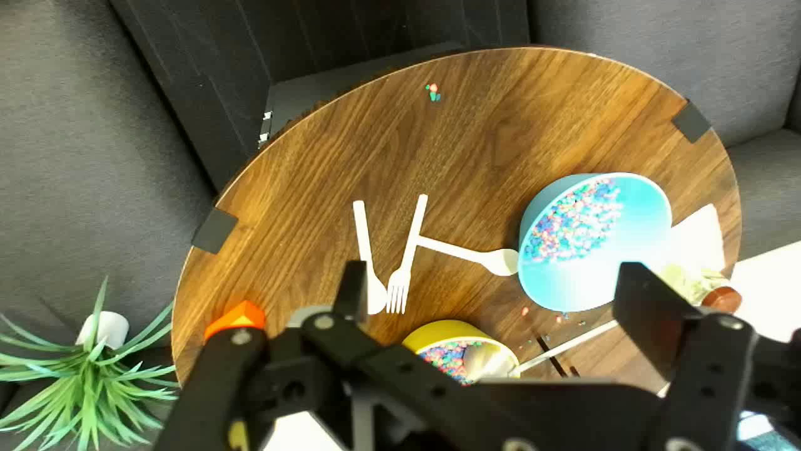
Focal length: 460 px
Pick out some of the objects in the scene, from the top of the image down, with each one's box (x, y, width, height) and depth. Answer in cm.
1. light blue bowl: [518, 172, 154, 140], 54.1 cm
2. white plastic fork: [387, 194, 41, 120], 53.9 cm
3. white plastic spoon: [417, 236, 102, 40], 55.1 cm
4. clear plastic bottle: [658, 264, 84, 49], 60.6 cm
5. green potted plant: [0, 277, 178, 174], 106.0 cm
6. orange plastic object: [702, 286, 41, 27], 59.1 cm
7. yellow bowl: [402, 320, 117, 60], 56.0 cm

